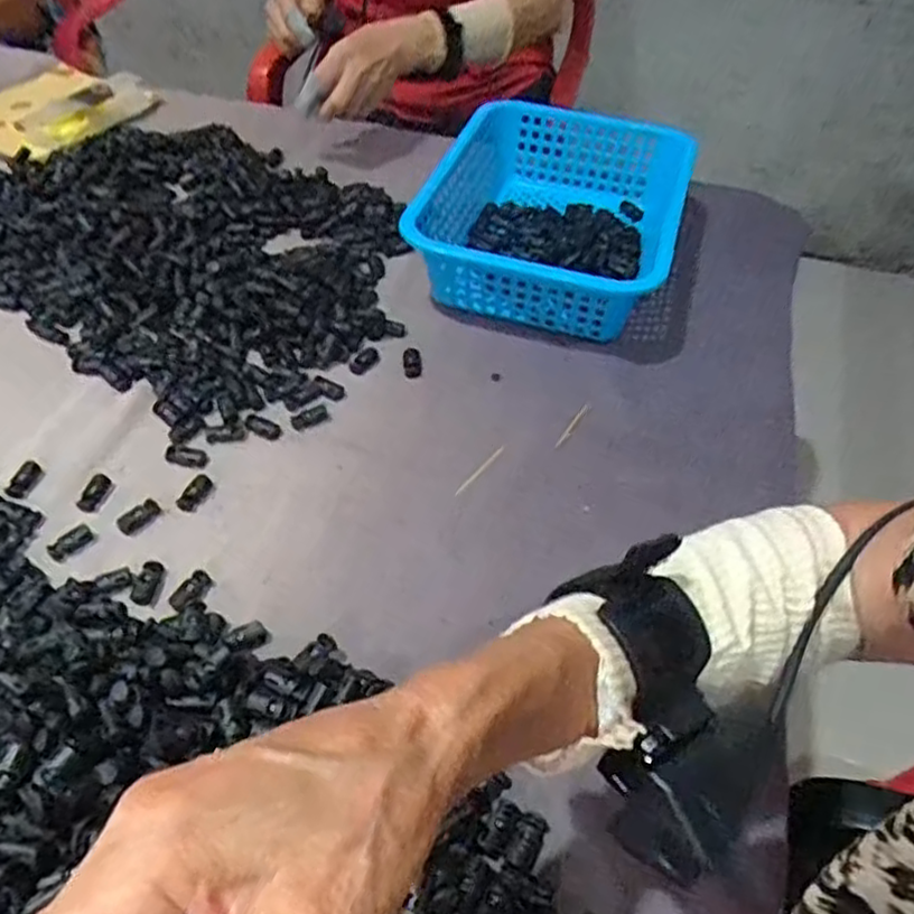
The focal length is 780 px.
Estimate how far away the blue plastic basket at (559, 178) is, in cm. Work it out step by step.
Endpoints: (409, 203), (673, 263)
Actual span ≈ 24.9 cm
Span in the image = √((673 - 409)² + (263 - 203)²) = 271 px
Depth = focal length · actual span / span in the image = 780 · 24.9 / 271 = 71.7 cm
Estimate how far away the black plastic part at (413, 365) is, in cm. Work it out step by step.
Endpoints: (409, 347), (414, 379)
Actual span ≈ 2.6 cm
Span in the image = √((414 - 409)² + (379 - 347)²) = 32 px
Depth = focal length · actual span / span in the image = 780 · 2.6 / 32 = 63.4 cm
